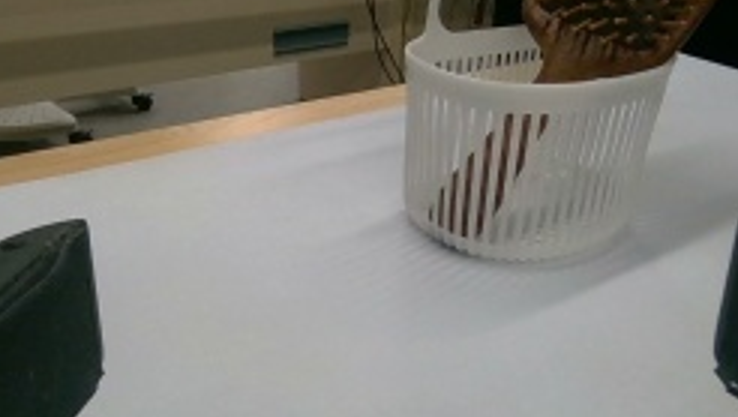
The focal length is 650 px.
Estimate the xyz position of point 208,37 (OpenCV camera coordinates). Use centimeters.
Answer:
(-36.8, -39.1, 146.3)

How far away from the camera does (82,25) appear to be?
4.266 ft

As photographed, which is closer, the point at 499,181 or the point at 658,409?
the point at 658,409

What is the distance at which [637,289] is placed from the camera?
1.018ft

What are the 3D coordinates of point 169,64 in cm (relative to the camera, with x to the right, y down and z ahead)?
(-45.4, -32.7, 144.8)

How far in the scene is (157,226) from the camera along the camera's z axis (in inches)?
13.53

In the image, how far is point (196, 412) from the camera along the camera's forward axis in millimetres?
231

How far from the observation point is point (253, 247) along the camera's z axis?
33.0 centimetres

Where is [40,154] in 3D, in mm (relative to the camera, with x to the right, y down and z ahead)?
(-225, -37, 431)

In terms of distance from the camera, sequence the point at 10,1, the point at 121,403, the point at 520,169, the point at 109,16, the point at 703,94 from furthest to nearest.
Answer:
the point at 109,16 → the point at 10,1 → the point at 703,94 → the point at 520,169 → the point at 121,403

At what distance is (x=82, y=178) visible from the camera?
39.0cm

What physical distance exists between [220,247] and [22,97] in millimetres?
1197

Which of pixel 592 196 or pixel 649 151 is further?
pixel 649 151

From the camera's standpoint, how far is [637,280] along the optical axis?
317 mm

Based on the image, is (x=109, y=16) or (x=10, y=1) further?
(x=109, y=16)

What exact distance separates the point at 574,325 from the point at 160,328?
0.177m

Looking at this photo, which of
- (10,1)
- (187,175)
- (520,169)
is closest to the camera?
(520,169)

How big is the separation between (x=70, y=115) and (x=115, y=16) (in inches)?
29.86

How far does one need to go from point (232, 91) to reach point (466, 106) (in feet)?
6.780

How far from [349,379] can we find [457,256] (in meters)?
0.104

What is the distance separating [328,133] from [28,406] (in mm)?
405

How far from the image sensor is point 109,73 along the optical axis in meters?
1.383

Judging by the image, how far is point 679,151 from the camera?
460mm
